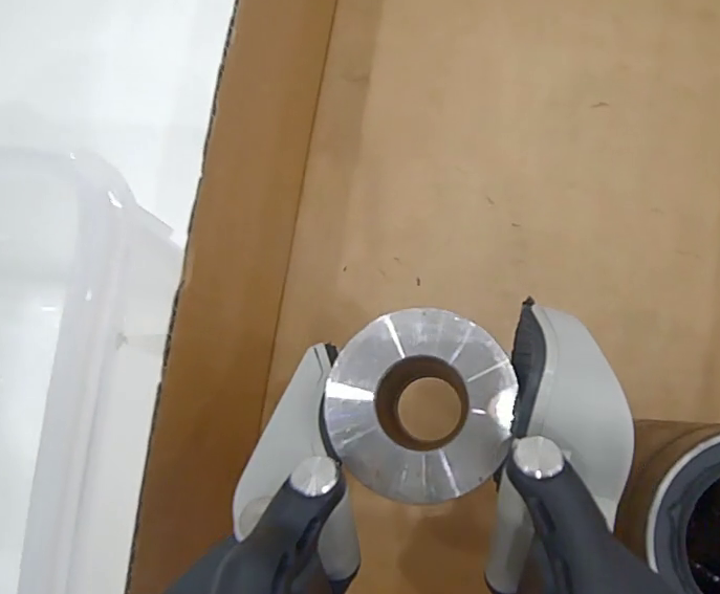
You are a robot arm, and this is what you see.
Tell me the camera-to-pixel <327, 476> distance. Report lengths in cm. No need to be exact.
About 9 cm.

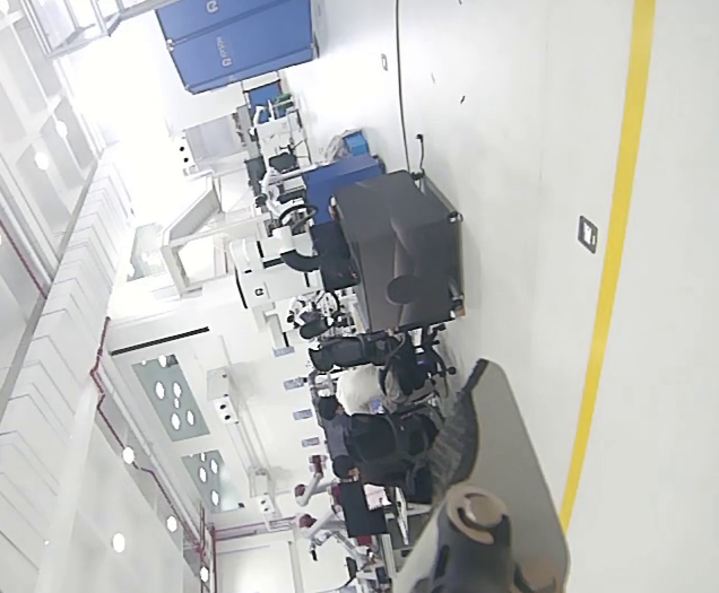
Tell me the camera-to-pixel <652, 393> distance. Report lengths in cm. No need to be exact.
About 192 cm.

